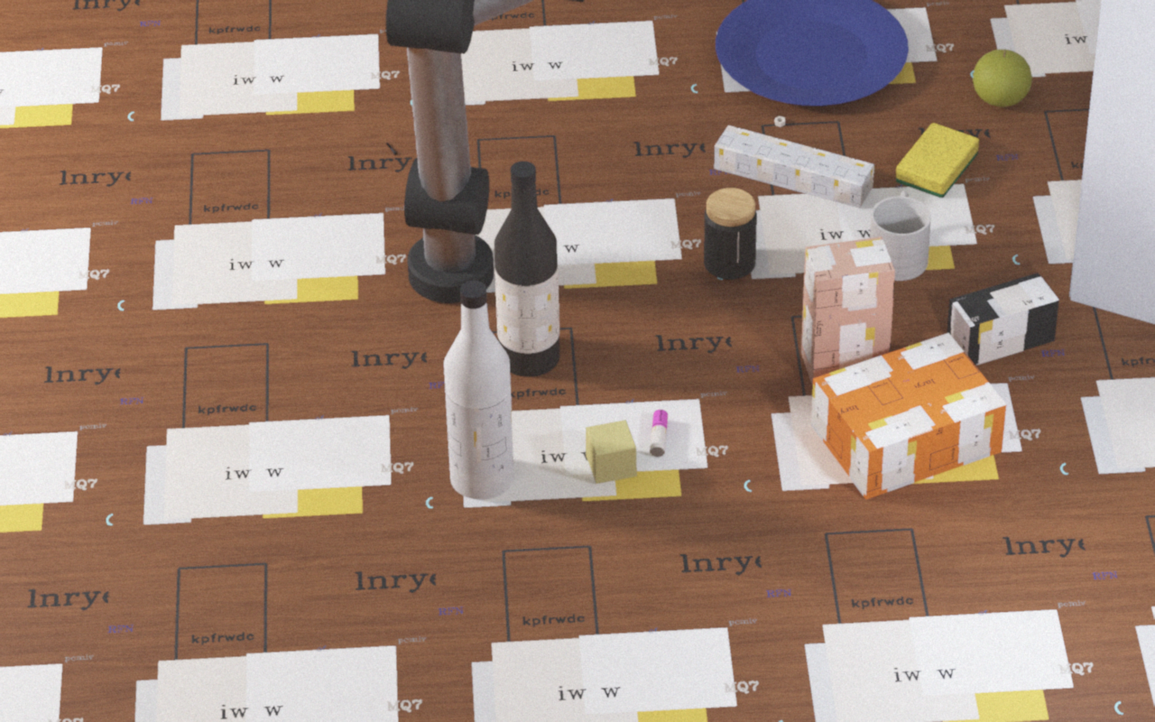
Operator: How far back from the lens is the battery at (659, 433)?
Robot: 4.20 m
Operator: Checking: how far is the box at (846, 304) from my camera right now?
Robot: 4.19 m
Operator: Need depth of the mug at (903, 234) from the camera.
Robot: 4.37 m
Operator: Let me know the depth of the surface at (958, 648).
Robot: 3.96 m
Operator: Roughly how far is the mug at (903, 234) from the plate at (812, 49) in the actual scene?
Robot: 0.48 m
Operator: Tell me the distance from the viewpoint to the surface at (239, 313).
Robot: 4.39 m
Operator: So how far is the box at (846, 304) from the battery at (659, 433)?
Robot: 0.27 m
